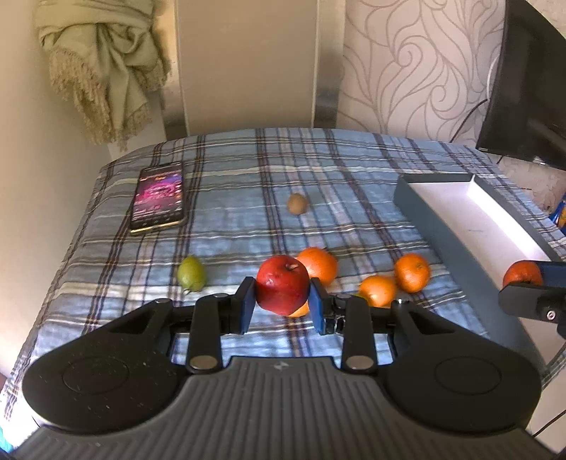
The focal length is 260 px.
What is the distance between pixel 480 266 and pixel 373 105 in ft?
1.716

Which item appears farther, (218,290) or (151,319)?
(218,290)

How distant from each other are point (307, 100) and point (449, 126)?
1.484ft

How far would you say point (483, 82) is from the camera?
1.748 feet

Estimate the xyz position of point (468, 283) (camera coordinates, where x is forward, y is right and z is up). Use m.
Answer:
(0.213, 0.187, -0.062)

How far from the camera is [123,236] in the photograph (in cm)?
28.1

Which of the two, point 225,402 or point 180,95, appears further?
point 180,95

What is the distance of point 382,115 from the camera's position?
0.611 m

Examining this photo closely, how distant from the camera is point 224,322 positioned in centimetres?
9.9

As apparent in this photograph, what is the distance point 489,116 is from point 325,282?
705 mm

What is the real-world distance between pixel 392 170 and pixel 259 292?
0.369 metres

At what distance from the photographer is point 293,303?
0.138m

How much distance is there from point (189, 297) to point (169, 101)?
44.4cm

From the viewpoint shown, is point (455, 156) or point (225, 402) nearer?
point (225, 402)

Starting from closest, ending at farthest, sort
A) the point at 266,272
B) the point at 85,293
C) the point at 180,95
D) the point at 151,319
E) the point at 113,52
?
the point at 151,319
the point at 266,272
the point at 85,293
the point at 113,52
the point at 180,95

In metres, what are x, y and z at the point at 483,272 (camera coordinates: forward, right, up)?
(0.191, 0.187, -0.047)

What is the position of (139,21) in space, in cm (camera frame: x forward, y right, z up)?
(31.5, -25.3, 35.8)

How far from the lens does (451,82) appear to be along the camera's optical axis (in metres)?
0.543

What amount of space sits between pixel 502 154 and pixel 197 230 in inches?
35.04

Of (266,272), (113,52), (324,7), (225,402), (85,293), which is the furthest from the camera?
(324,7)

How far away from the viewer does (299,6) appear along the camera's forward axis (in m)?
0.394

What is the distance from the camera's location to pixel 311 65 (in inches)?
18.88

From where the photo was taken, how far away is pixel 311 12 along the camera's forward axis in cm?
40.2
